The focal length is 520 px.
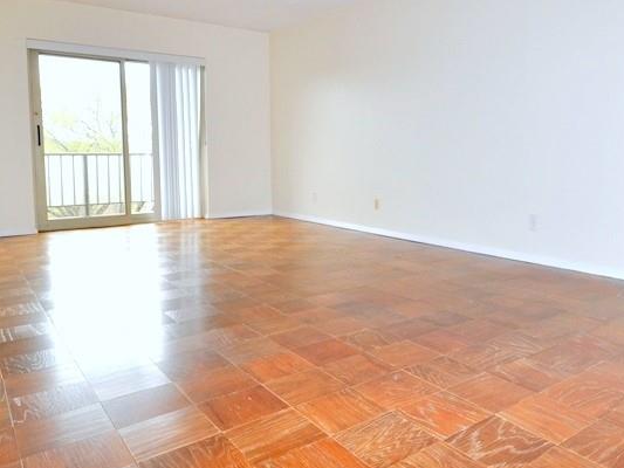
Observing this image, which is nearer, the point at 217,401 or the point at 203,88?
the point at 217,401

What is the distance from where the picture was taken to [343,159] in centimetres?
593

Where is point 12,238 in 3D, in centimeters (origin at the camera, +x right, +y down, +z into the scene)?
(-294, -2, 599)

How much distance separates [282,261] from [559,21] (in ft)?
9.23

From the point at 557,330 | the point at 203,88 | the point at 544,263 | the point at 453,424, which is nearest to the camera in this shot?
the point at 453,424

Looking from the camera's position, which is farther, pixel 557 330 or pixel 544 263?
pixel 544 263

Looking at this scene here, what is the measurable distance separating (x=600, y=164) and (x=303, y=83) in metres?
4.09

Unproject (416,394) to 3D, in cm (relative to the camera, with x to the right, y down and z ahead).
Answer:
(39, 57, 191)

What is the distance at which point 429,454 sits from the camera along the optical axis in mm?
1535

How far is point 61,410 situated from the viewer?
203 cm

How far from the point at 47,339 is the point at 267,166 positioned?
4.90 meters

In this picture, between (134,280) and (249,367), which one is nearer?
(249,367)

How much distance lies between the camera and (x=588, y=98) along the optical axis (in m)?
3.26

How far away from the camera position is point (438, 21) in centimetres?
442

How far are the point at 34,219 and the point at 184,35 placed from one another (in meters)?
2.67

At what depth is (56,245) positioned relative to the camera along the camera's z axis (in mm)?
5470

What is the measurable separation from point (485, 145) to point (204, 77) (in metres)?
4.09

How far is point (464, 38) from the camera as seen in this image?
13.7ft

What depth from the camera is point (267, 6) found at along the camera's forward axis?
227 inches

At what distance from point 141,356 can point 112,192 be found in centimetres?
473

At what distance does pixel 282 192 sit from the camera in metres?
7.22

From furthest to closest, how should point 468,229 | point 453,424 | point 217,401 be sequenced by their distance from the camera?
point 468,229, point 217,401, point 453,424

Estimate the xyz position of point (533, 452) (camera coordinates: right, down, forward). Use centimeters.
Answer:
(65, 63, 149)
